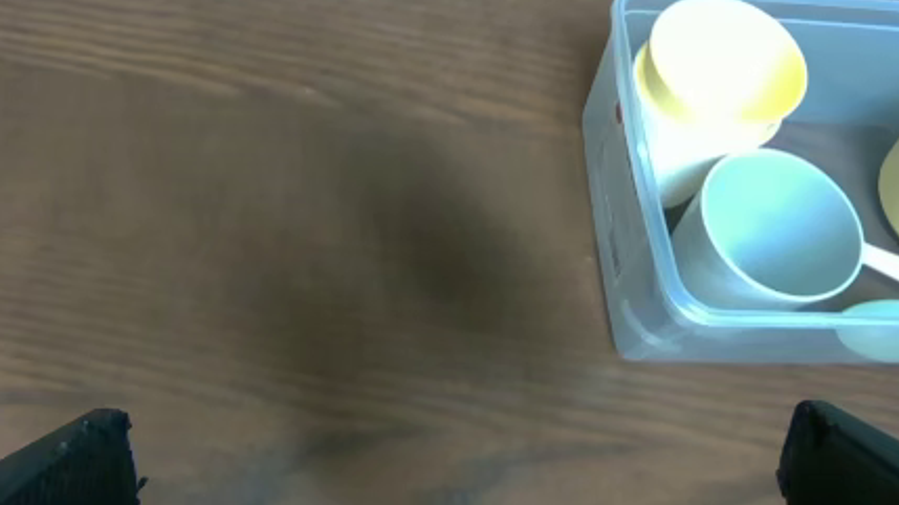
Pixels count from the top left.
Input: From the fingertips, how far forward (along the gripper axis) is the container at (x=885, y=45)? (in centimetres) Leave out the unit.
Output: 32.4
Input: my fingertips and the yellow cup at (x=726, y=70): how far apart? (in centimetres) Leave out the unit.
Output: 29.1
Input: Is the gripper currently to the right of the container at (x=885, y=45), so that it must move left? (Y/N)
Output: N
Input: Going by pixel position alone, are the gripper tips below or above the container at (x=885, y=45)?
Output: below
